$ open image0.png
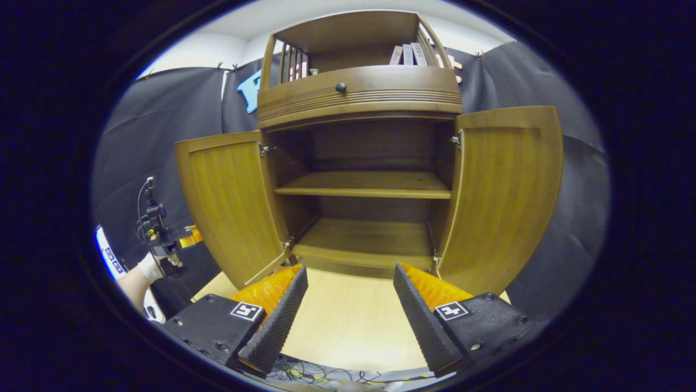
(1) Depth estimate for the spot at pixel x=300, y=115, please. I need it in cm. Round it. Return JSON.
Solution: {"estimate_cm": 13}
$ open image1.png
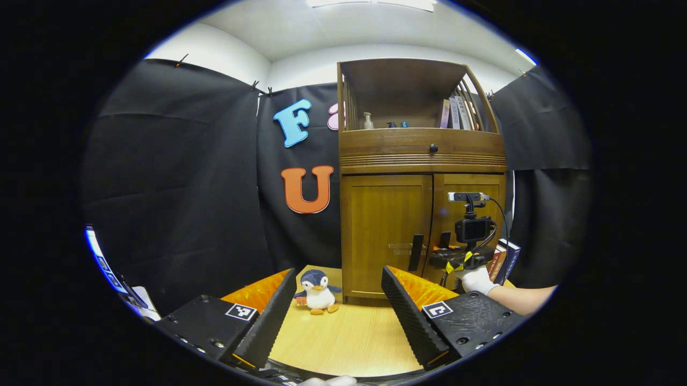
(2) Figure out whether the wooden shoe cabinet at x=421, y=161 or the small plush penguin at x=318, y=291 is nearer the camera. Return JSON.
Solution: {"estimate": "wooden shoe cabinet"}
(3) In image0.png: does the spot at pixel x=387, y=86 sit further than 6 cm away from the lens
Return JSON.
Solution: {"estimate": true}
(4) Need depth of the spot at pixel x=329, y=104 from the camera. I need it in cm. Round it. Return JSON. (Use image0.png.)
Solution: {"estimate_cm": 12}
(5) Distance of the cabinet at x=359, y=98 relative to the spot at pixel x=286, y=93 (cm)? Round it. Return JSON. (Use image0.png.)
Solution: {"estimate_cm": 7}
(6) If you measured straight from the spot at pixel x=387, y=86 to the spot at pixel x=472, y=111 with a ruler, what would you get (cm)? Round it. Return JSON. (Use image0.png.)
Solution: {"estimate_cm": 30}
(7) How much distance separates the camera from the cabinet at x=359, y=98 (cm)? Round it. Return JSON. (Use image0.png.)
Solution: {"estimate_cm": 11}
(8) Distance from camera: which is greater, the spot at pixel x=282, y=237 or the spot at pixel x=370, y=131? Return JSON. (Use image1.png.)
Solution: {"estimate": "spot at pixel x=282, y=237"}
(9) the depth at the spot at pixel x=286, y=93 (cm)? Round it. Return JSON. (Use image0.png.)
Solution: {"estimate_cm": 12}
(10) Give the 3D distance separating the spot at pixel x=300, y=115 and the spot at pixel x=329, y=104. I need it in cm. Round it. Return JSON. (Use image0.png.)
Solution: {"estimate_cm": 3}
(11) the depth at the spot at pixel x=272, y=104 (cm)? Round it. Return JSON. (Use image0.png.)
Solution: {"estimate_cm": 13}
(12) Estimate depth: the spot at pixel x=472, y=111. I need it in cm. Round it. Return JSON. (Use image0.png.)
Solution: {"estimate_cm": 25}
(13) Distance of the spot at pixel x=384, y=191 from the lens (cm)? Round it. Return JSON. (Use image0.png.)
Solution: {"estimate_cm": 15}
